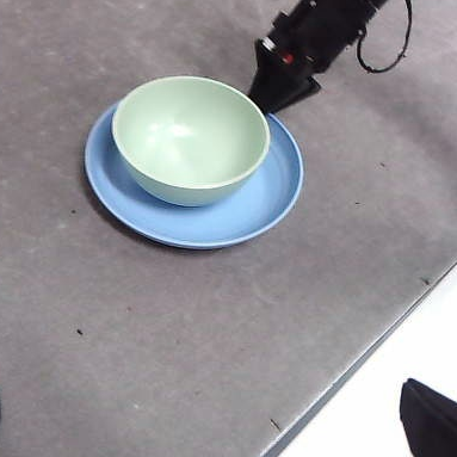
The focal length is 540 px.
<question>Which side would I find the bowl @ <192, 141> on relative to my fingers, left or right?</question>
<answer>Left!</answer>
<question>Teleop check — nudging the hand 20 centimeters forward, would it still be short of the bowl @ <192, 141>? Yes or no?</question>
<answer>Yes.</answer>
